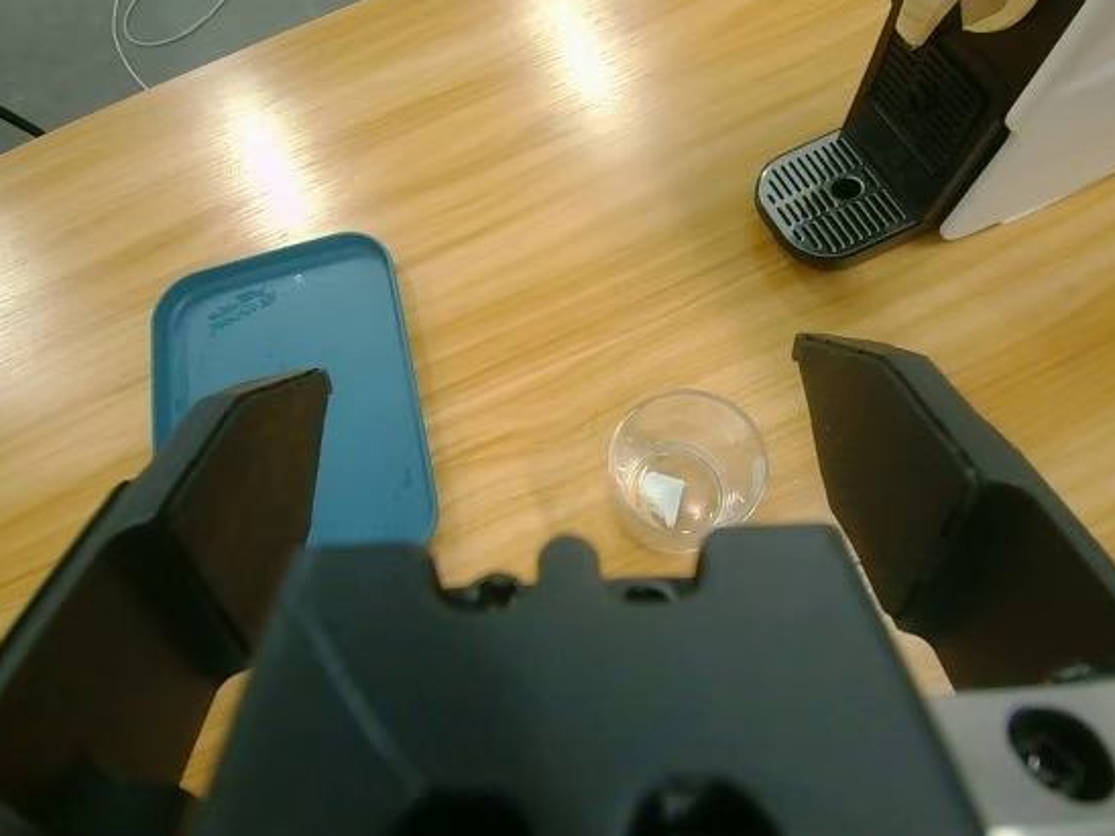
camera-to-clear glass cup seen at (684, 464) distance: 36cm
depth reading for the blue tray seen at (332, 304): 41cm
